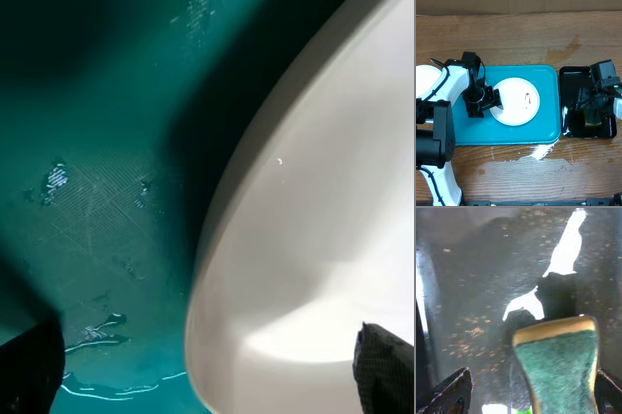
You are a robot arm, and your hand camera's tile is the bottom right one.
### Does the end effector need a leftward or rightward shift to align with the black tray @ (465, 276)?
I'd say left.

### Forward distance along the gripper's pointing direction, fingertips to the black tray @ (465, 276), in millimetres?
65 millimetres forward.

